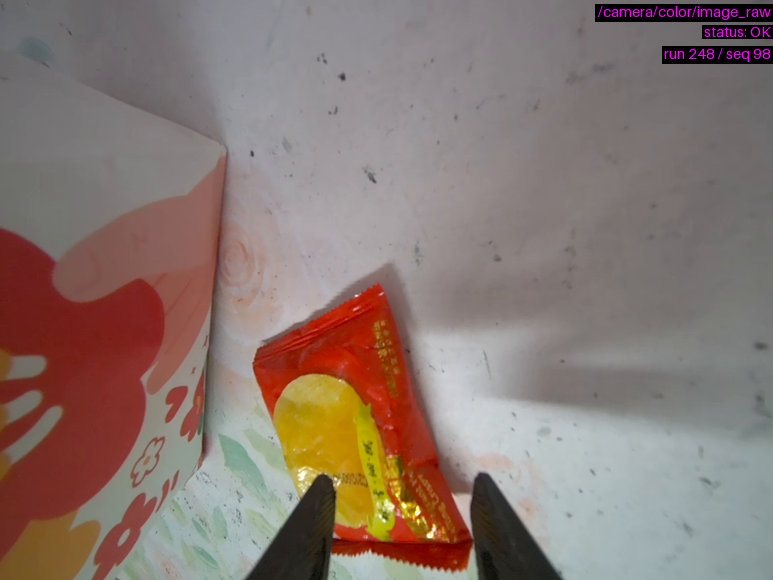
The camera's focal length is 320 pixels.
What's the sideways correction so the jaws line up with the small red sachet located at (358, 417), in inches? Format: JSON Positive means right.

{"right_in": -0.6}

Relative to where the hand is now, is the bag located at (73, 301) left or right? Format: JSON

{"answer": "left"}

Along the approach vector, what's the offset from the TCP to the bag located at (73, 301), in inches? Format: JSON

{"answer_in": 0.9}

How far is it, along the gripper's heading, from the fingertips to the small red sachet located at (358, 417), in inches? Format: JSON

{"answer_in": 1.3}

